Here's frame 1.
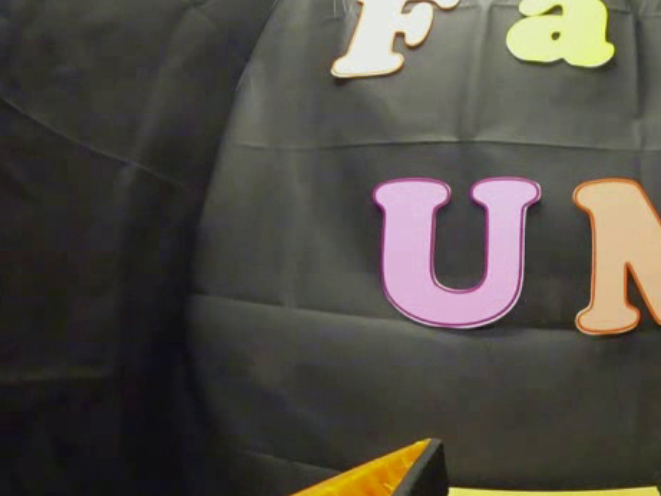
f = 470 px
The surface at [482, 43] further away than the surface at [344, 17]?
nope
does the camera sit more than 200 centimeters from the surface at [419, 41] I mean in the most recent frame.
nope
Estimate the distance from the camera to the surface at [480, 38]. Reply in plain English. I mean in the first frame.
It's 82.2 centimeters away.
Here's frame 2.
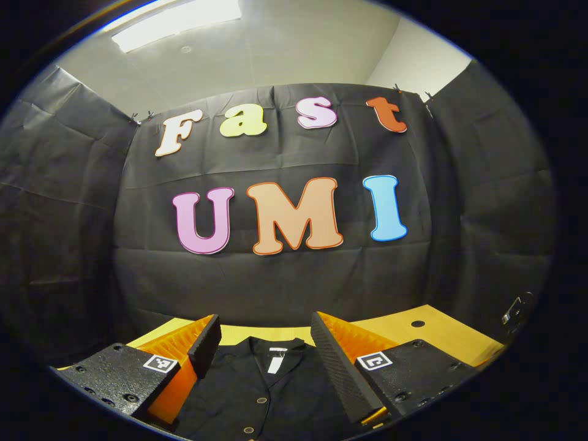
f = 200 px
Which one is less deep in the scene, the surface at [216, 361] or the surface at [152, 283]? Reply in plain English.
Closer: the surface at [216, 361]
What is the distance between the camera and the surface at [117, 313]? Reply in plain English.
The depth is 58.3 centimeters.
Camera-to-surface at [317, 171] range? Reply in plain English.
72.1 centimeters from the camera.
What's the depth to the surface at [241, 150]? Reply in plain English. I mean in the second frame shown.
75.5 centimeters or so.
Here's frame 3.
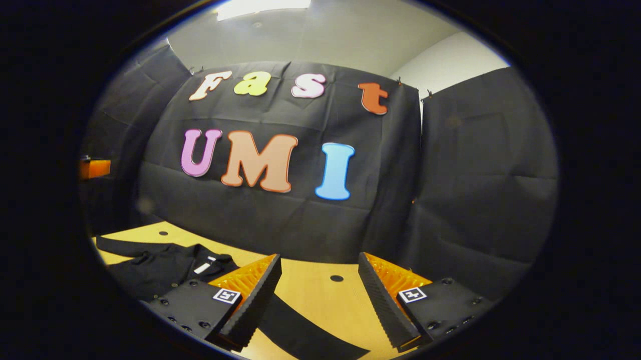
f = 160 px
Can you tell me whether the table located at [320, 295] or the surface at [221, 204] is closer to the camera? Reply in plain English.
The table located at [320, 295] is closest.
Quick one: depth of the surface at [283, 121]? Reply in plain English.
That's 75.5 centimeters.
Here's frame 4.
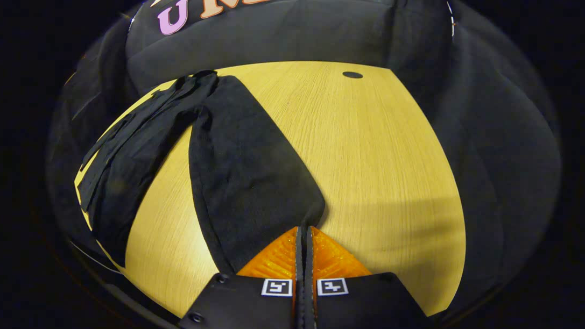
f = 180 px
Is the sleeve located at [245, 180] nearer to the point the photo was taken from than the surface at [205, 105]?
yep
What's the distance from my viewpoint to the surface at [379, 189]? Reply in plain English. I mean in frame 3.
About 78.9 centimeters from the camera.
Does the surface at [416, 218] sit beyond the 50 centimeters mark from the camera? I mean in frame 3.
yep
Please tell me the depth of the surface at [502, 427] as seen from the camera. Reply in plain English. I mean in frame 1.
The camera is 68.4 centimeters from the surface at [502, 427].
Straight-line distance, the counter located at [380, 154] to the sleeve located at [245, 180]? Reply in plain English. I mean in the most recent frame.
approx 19.5 centimeters
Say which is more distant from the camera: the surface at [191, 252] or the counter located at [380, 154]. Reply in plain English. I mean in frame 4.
It's the counter located at [380, 154].
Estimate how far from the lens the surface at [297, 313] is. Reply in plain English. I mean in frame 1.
That's 88.2 centimeters.
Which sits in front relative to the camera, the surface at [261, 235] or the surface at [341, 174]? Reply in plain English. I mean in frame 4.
The closer one is the surface at [261, 235].
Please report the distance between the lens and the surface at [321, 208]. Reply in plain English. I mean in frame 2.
Around 69.5 centimeters.
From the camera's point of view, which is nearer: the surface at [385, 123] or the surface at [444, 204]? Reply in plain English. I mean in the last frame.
Looks like the surface at [444, 204].
